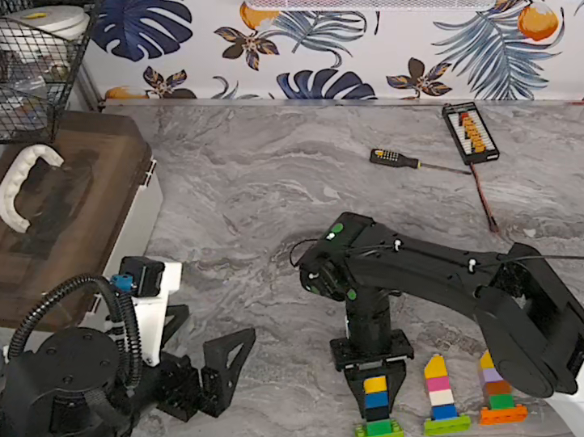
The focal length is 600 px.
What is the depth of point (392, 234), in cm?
68.7
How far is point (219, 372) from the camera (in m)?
0.537
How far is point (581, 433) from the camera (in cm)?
62.7
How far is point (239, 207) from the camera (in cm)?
107.4
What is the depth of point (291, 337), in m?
0.926
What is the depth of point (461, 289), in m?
0.588
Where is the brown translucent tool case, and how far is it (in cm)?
(53, 209), 84.1 cm
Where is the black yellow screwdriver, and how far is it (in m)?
(377, 154), 1.117 m
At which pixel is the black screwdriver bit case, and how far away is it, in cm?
(476, 142), 114.8 cm
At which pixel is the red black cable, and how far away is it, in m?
(477, 178), 1.111 m
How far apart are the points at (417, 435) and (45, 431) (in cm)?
54.0
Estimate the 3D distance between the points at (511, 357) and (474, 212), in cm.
51.7
